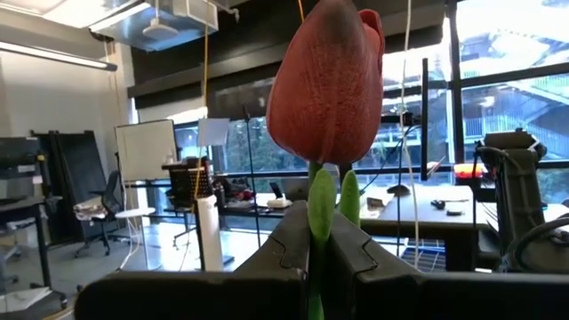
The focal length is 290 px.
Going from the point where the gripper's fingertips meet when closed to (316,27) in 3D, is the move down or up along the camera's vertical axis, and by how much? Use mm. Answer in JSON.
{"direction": "up", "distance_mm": 58}

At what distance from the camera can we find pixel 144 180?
12.347ft

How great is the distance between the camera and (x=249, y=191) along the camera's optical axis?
9.485ft

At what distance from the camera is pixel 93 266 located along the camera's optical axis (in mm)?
3361

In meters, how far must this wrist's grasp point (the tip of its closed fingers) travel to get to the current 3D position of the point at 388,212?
0.964

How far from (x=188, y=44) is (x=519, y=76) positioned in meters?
3.836

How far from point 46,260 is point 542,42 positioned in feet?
16.600

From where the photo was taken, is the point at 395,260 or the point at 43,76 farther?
the point at 43,76

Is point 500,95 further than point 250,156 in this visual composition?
No

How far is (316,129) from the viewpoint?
85 millimetres

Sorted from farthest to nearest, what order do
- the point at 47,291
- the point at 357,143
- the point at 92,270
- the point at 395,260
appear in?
the point at 92,270 → the point at 47,291 → the point at 357,143 → the point at 395,260

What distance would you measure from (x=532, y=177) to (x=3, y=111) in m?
4.898

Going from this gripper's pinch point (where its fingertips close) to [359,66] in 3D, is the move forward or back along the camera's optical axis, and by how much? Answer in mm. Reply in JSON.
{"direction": "back", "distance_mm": 28}

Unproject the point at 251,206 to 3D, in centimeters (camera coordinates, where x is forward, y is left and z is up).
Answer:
(234.0, 29.0, -35.5)

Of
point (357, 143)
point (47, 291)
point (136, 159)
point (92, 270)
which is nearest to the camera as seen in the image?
point (357, 143)

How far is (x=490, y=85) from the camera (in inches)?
112.53

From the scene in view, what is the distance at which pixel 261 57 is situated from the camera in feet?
11.637

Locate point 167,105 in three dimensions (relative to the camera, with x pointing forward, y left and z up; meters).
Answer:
(4.205, 1.751, 0.845)

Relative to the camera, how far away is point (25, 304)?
2.360 meters

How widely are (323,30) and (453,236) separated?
0.922 metres

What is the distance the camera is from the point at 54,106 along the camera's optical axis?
3808 mm

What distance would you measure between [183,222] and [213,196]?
8.555 feet

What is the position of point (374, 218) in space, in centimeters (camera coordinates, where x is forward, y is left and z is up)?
(96.5, -29.5, -18.6)

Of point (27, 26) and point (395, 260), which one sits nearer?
point (395, 260)

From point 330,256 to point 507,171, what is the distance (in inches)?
20.90

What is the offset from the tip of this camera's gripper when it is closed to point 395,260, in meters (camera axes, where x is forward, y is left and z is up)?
(-0.046, -0.014, -0.002)

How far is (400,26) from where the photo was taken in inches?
112.83
